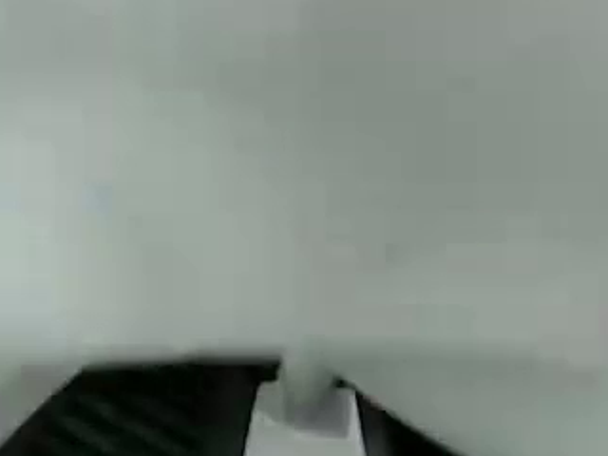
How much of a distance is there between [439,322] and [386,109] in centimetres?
4.2

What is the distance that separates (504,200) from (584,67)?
1.02 inches

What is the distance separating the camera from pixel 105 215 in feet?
0.474

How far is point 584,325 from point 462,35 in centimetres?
6.1

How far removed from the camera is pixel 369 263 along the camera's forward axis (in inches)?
5.81

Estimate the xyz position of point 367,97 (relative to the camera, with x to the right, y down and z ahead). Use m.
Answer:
(0.010, -0.020, 0.133)

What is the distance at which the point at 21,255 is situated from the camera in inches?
5.85

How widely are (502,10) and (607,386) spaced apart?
0.259 ft

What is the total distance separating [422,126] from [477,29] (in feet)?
0.059

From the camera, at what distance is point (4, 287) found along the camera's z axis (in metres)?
0.152

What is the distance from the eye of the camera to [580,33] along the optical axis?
5.03 inches

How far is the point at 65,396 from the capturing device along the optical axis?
108 mm

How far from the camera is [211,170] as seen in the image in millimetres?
140

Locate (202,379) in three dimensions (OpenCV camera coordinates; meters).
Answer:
(-0.013, 0.019, 0.114)

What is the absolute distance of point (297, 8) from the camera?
124mm

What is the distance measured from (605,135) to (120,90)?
0.078 metres

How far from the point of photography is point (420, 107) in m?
0.134

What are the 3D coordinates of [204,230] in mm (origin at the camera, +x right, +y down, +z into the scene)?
(-17, 0, 145)

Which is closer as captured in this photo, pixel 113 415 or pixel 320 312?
pixel 113 415

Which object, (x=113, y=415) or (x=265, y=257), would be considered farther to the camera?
(x=265, y=257)
